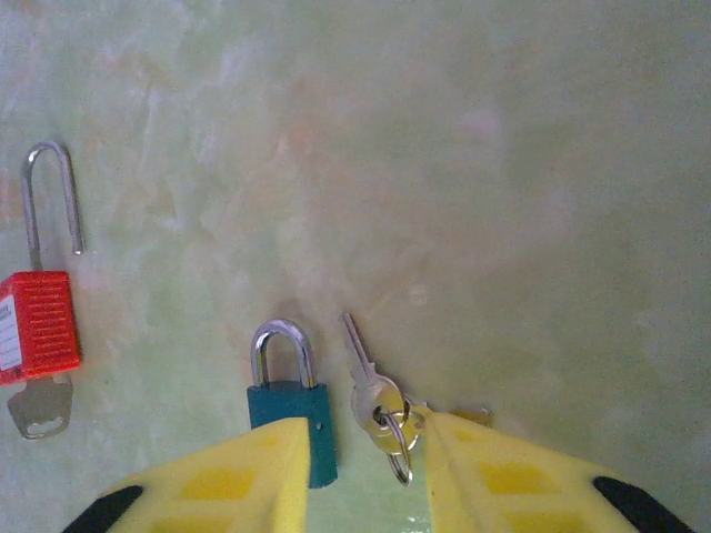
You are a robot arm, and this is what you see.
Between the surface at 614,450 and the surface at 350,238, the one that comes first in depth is the surface at 614,450.
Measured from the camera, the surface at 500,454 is 7.0cm away.
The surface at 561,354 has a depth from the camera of 8.3cm.
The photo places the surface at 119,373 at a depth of 17.6cm.
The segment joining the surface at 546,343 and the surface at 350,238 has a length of 5.1cm.
